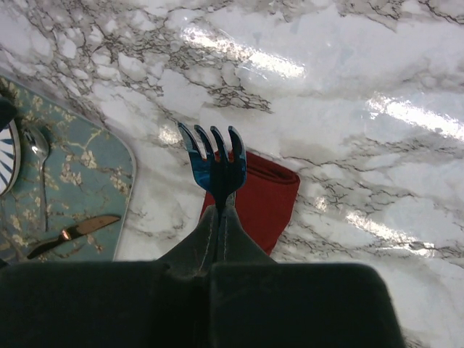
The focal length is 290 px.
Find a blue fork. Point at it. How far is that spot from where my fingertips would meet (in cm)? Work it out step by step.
Where the fingertips would meet: pixel (222, 213), depth: about 14.9 cm
Blue fork: pixel (221, 175), depth: about 13.0 cm
Ahead = object depth - fingertip depth = 13.0 - 14.9 = -1.9 cm
Right of the fingertips: about 0.0 cm
Down from the fingertips: about -1.9 cm
Total distance = sqrt(ahead^2 + right^2 + down^2) = sqrt((-1.9)^2 + 0.0^2 + (-1.9)^2) = 2.7 cm
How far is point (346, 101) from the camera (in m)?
0.255
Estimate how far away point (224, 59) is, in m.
0.280
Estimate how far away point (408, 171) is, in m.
0.254
